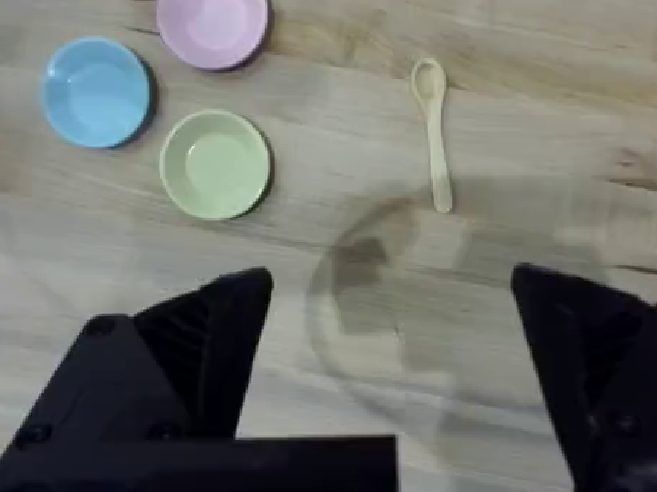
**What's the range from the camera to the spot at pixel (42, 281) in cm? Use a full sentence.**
Relative to the camera, the spot at pixel (42, 281) sits at a depth of 42.8 cm.

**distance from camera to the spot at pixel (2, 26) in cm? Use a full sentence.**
The estimated depth of the spot at pixel (2, 26) from the camera is 41.9 cm.

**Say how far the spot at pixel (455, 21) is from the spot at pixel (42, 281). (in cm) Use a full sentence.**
The direct distance between the spot at pixel (455, 21) and the spot at pixel (42, 281) works out to 36.2 cm.

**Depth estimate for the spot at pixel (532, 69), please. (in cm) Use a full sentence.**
From the look of it, the spot at pixel (532, 69) is 36.8 cm from the camera.

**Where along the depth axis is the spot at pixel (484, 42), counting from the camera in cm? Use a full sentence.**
The scene depth at the spot at pixel (484, 42) is 37.2 cm.

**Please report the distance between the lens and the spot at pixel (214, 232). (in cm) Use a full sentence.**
The estimated depth of the spot at pixel (214, 232) from the camera is 40.8 cm.

